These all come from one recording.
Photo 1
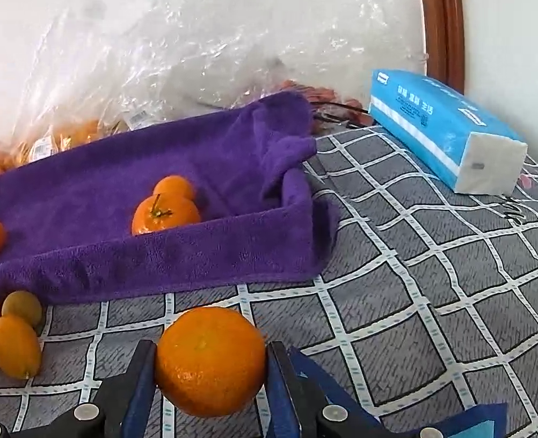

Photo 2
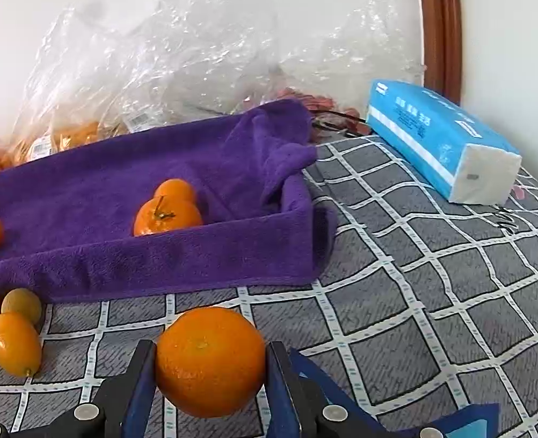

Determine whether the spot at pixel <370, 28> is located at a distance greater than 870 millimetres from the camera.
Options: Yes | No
No
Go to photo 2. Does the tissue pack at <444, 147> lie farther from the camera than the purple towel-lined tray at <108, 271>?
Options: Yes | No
Yes
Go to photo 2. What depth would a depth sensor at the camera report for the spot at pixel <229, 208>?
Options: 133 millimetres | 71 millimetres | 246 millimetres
246 millimetres
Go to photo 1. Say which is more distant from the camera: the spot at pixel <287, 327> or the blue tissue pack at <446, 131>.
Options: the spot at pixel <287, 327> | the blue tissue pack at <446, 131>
the blue tissue pack at <446, 131>
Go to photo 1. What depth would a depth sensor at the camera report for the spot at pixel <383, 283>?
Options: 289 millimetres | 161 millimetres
161 millimetres
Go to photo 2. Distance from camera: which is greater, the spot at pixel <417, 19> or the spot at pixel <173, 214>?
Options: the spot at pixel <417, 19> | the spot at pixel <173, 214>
the spot at pixel <417, 19>
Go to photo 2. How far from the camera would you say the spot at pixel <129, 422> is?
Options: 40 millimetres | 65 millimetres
65 millimetres
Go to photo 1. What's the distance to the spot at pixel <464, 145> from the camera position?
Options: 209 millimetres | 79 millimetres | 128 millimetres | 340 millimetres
209 millimetres
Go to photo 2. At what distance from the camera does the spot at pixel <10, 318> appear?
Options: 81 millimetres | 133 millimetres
133 millimetres
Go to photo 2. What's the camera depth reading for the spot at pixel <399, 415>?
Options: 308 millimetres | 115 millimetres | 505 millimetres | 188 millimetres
115 millimetres
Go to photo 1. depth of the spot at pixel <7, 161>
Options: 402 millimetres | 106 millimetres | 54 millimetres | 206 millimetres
402 millimetres
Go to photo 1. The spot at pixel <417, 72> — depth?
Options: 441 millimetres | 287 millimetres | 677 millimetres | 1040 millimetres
441 millimetres
